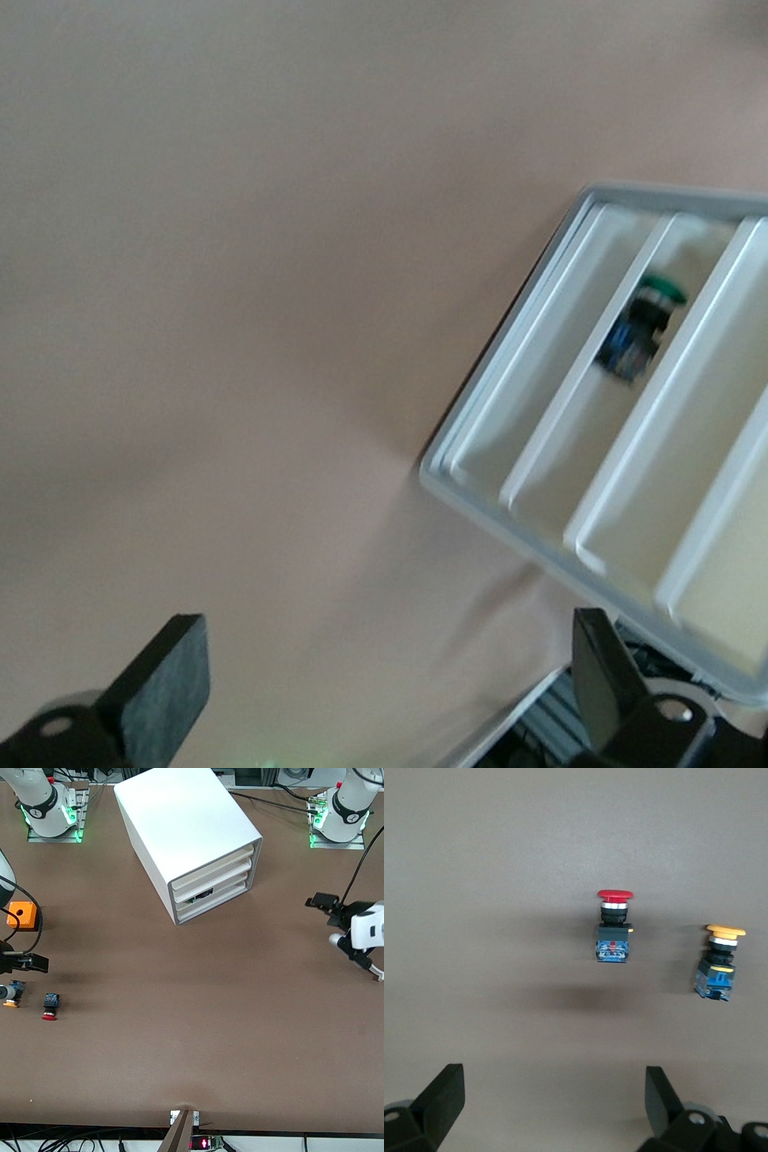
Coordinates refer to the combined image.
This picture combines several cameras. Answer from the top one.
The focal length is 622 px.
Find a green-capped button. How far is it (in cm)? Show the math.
Pixel: (640, 326)
Endpoints: (613, 373), (668, 281)
Size in pixels = √((668 − 613)² + (373 − 281)²) = 107 px
Actual size ≈ 7.8 cm
Distance from the camera = focal length × actual size / size in pixels = 622 × 7.8 / 107 = 45.3 cm
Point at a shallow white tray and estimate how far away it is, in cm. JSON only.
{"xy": [587, 358], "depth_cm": 45.4}
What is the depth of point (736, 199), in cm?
41.4
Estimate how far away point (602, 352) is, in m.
0.456
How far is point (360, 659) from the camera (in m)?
0.553
